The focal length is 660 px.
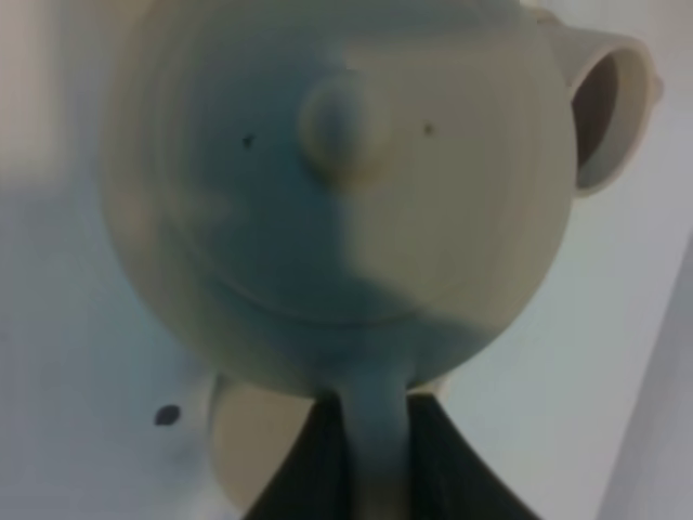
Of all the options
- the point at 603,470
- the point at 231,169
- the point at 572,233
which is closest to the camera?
the point at 231,169

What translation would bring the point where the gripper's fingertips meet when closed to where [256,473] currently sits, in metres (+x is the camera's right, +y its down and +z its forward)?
(-0.034, 0.042, 0.105)

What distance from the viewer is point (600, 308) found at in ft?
1.187

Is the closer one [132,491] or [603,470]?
[132,491]

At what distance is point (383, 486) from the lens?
9.9 centimetres

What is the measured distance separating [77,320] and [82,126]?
0.051 m

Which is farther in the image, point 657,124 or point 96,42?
point 657,124

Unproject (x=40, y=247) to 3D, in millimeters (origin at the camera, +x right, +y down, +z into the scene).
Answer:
(-74, -3, 160)

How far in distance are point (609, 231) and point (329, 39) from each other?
0.812 ft

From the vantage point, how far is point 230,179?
0.127 m

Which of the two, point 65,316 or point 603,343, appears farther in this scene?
point 603,343

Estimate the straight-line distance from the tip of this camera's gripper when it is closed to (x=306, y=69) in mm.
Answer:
68

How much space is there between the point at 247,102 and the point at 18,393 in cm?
10.2

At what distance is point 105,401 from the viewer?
188 mm

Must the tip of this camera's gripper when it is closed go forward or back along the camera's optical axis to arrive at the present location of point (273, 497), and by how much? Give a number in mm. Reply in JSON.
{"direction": "back", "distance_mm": 35}

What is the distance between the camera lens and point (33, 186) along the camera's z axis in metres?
0.154

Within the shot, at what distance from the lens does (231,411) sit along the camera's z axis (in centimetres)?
21.5

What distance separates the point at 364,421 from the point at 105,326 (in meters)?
0.103

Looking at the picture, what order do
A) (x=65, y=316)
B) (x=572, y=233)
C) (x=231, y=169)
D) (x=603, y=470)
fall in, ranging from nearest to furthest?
(x=231, y=169) < (x=65, y=316) < (x=572, y=233) < (x=603, y=470)

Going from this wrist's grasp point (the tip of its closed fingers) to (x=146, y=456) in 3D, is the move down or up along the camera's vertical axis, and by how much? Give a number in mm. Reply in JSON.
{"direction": "down", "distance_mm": 30}

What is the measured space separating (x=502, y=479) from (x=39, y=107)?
0.312m

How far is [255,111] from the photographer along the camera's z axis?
12.7cm

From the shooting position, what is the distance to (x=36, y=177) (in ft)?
0.504

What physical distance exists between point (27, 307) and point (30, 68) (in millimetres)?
57

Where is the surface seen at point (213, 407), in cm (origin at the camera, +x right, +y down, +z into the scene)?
(-4.3, 4.7, 21.3)

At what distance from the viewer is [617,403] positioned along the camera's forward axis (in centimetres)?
43.2

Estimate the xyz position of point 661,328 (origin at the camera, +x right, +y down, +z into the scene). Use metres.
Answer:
(0.200, 0.043, 0.426)
